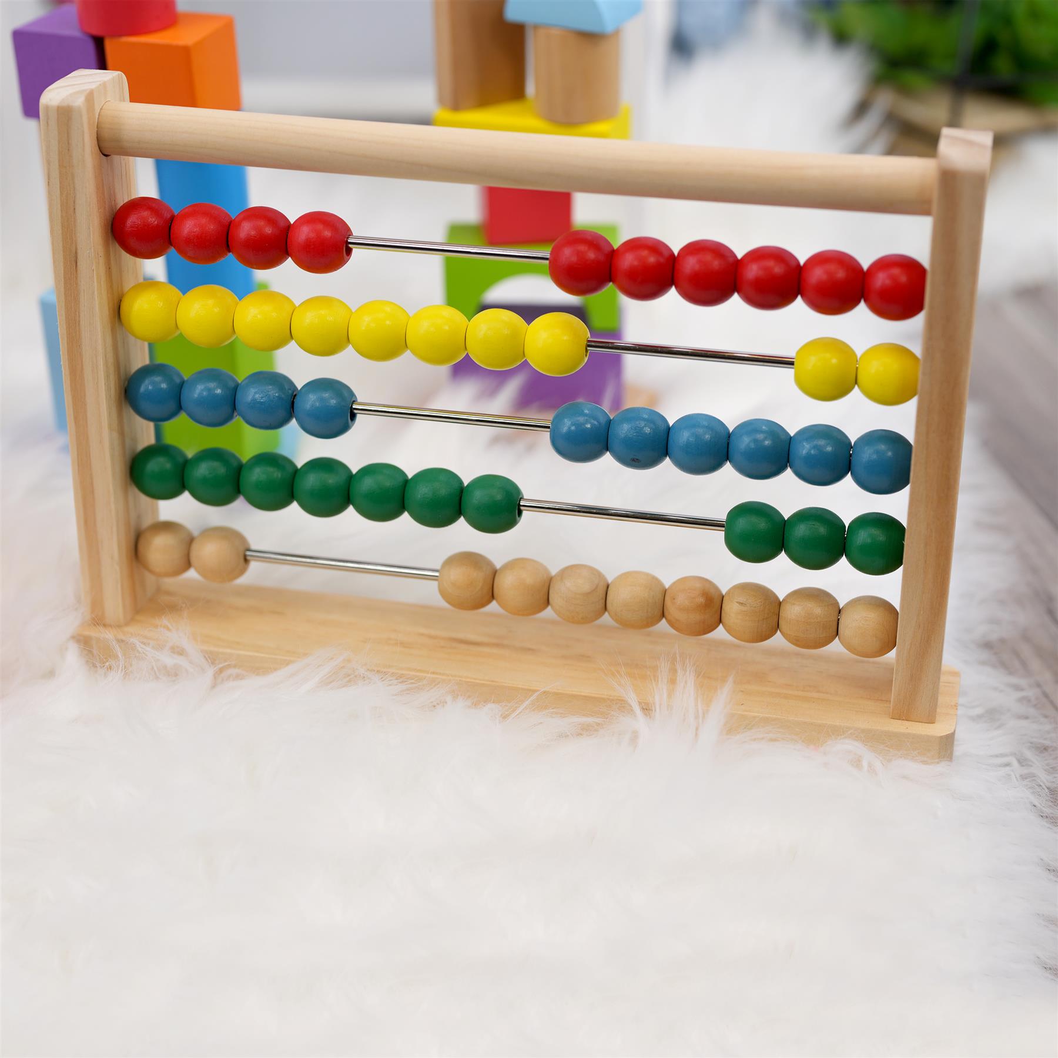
### What's the z-distance of the blue wooden block located at (218,194) from the camera in cm?
about 61.1 cm

### What's the z-distance of the purple wooden block located at (549,386) from the camera in cm?
about 66.1 cm

### What's the z-distance of the surface at (14,686) from the camera in cm?
about 53.4 cm

### What's the z-distance of the yellow wooden block located at (531,121) from the camera in cm?
about 63.3 cm

### What's the z-distance of the green wooden block located at (493,271) from the camera in cm?
about 64.1 cm

### What's the z-distance of the orange wooden block located at (181,63) from the camera in cm?
about 57.7 cm

### What is the distance between the camera and the metal rod located at (620,514) in cm?
about 52.9 cm

